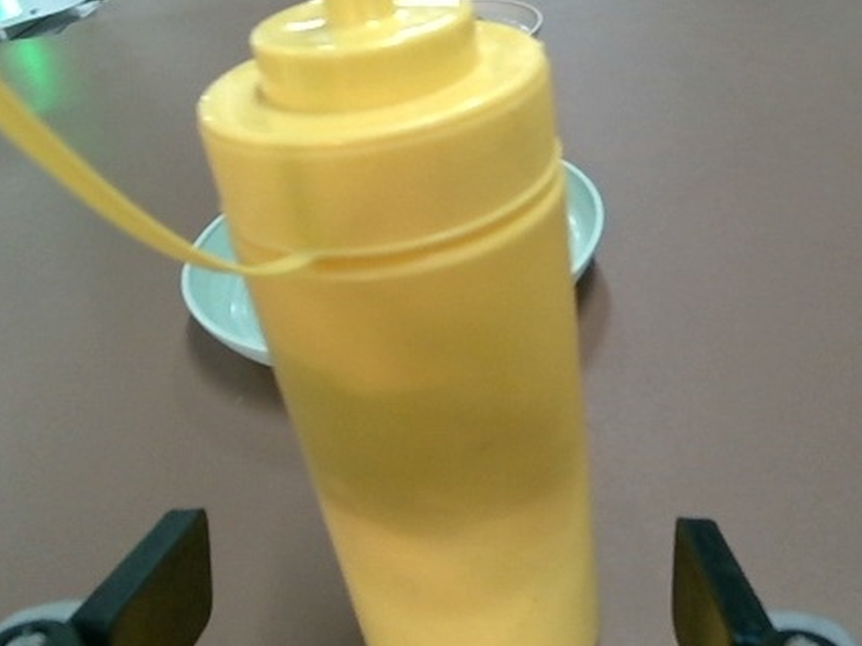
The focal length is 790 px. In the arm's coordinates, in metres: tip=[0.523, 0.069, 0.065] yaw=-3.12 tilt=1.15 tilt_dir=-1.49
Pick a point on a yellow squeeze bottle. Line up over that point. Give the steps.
Yellow squeeze bottle: pixel (423, 368)
Where the gripper would land: (449, 535)
Error right in the image ≈ 0.006 m (measured parallel to the ground, though from here the point appears left of the landing spot)
Error up in the image ≈ -0.017 m (measured parallel to the ground, though from here the point appears above the landing spot)
Image right, in the arm's axes = (cos(yaw), sin(yaw)) = (cos(-3.12), sin(-3.12)) = (-1.000, -0.022)
Image up, in the arm's axes = (-sin(yaw), cos(yaw)) = (0.022, -1.000)
Move = error right × image right + error up × image up = 0.006 × (-1.000, -0.022) + (-0.017) × (0.022, -1.000) = (-0.006, 0.017) m
Goal = tip + move = (0.523, 0.069) + (-0.006, 0.017) = (0.517, 0.086) m
Length of the move = √((-0.006)² + 0.017²) = 0.018 m
Already lined up (within 0.02 m)? 0.018 < 0.02, so yes
